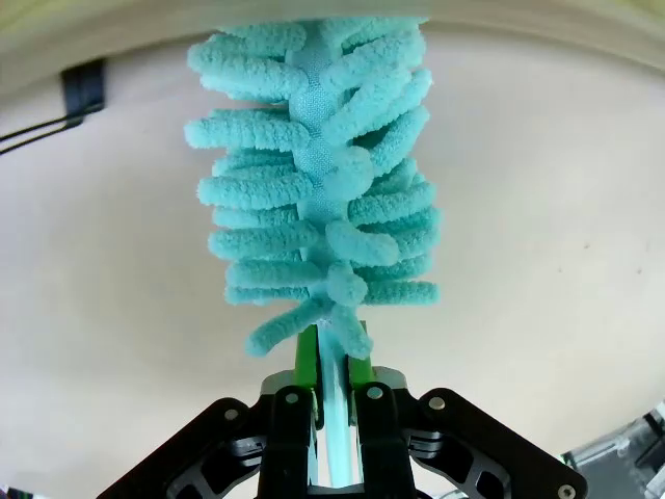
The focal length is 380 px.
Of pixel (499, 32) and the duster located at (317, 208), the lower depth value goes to the duster located at (317, 208).
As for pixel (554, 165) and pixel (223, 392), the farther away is pixel (223, 392).
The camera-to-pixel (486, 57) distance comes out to 15.6 cm.
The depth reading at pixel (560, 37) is 15.1 cm.
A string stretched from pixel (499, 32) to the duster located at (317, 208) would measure 13.3 cm.
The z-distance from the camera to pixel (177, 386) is 22.6 cm.
